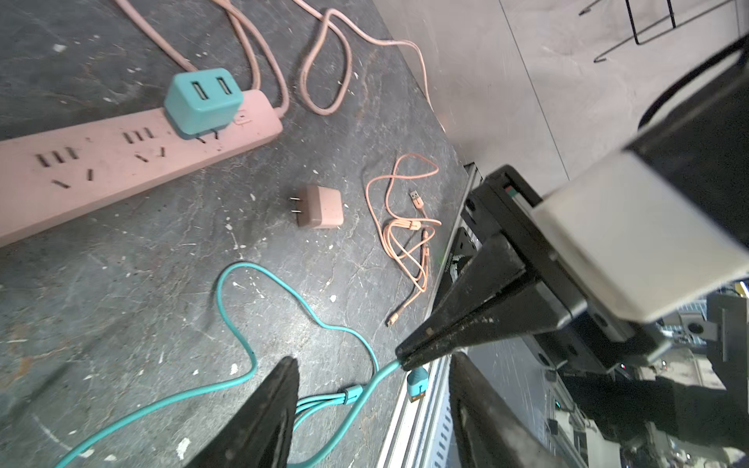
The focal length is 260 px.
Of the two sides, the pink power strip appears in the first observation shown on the left.
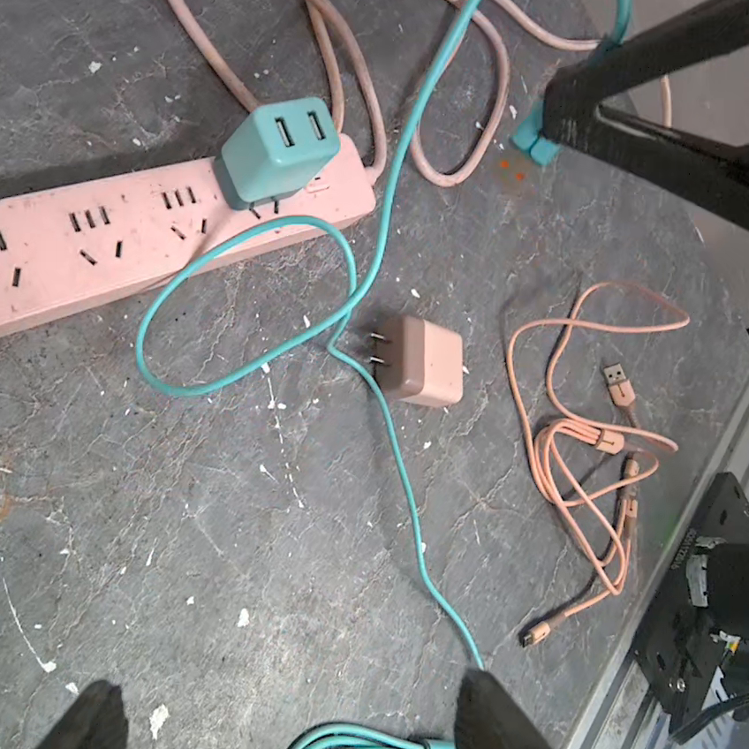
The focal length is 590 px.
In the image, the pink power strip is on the left.
